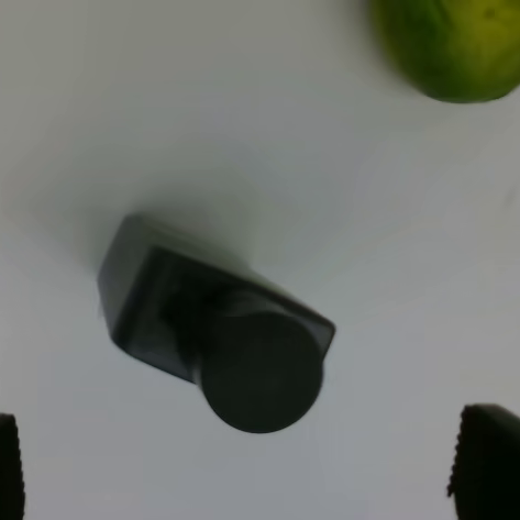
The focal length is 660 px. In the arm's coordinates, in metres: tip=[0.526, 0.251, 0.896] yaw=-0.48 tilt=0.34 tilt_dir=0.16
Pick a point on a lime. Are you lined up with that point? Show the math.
Lime: at (463, 44)
Spot straight below the gripper: (197, 373)
Gap right in the picture ≈ 0.121 m
Gap up in the picture ≈ 0.083 m
Picture right, in the arm's axes = (cos(yaw), sin(yaw)) = (cos(-0.48), sin(-0.48)) = (0.887, -0.462)
Picture up, in the arm's axes = (-sin(yaw), cos(yaw)) = (0.462, 0.887)
Move = gap right * picture right + gap up * picture up = 0.121 * (0.887, -0.462) + 0.083 * (0.462, 0.887) = (0.146, 0.018) m
Target = tip + move = (0.526, 0.251) + (0.146, 0.018) = (0.672, 0.269) m
Length of the move = sqrt(0.146^2 + 0.018^2) = 0.147 m
Lined up (within 0.02 m)? 0.147 >= 0.02, so no
